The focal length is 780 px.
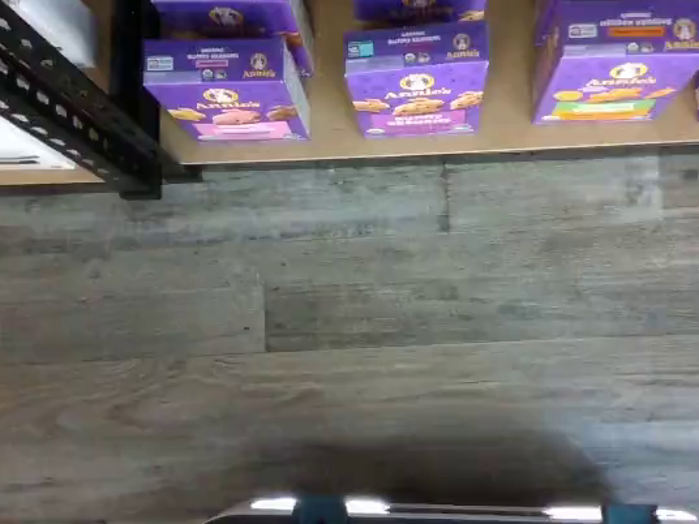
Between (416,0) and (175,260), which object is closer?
(416,0)

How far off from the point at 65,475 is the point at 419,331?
0.474 metres

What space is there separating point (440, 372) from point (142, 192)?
440mm

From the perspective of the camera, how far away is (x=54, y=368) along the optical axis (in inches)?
39.99

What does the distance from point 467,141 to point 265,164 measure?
10.59 inches

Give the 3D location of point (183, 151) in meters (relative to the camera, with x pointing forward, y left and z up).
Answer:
(0.969, 0.204, 0.135)

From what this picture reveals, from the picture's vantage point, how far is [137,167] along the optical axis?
0.959 meters

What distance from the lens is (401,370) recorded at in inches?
38.02

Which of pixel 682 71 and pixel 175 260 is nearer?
pixel 682 71

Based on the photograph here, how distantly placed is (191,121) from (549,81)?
38.9cm

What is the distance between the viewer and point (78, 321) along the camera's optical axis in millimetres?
1022

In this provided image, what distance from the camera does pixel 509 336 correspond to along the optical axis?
959mm

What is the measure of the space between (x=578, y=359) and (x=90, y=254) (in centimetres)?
63.3

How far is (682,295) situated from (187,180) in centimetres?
63.9

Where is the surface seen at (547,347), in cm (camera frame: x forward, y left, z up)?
(95.2, -24.0, -10.4)

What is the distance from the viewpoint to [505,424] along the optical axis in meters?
0.941

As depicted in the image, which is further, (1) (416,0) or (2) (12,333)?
(2) (12,333)

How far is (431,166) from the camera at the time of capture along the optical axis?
3.307 feet

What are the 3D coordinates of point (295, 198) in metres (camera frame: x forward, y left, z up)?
(1.020, 0.070, 0.082)

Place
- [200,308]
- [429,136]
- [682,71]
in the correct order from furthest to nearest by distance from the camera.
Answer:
[200,308] → [429,136] → [682,71]

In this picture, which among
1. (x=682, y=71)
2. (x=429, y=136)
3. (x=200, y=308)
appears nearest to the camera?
(x=682, y=71)

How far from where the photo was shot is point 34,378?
101.6 centimetres

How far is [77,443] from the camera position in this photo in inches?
39.24
